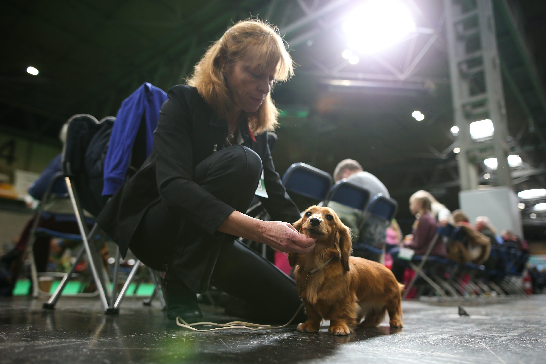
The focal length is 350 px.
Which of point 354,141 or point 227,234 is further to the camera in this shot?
point 354,141

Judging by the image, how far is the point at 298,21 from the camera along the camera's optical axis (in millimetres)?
5875

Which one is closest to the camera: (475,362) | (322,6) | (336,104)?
(475,362)

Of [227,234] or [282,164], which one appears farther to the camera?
[282,164]

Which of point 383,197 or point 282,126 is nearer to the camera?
point 383,197

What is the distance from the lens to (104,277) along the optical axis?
83.7 inches

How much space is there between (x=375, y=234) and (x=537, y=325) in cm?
128

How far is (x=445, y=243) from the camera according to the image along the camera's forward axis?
14.9 ft

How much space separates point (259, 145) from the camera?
1.53 metres

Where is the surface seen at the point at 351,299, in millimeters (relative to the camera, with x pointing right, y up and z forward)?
(281, -419, 1241)

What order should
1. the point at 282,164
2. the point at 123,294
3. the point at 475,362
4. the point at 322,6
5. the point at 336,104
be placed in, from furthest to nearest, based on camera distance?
the point at 336,104 > the point at 322,6 > the point at 282,164 > the point at 123,294 > the point at 475,362

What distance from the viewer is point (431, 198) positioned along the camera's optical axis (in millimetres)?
5012

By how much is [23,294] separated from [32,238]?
1.00 meters

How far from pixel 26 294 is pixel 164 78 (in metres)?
5.45

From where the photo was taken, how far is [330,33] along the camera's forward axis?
20.0ft

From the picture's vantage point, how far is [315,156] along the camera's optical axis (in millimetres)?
10242

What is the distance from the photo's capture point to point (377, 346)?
95 centimetres

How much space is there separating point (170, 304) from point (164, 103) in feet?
2.51

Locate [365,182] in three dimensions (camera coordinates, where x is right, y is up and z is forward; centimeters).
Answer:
(84, -1, 315)

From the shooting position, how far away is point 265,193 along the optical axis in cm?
145

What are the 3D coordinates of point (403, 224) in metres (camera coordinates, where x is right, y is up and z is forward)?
(7.27, -2.39, 19.31)

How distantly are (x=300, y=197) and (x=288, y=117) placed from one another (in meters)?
5.94

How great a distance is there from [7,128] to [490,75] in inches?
498
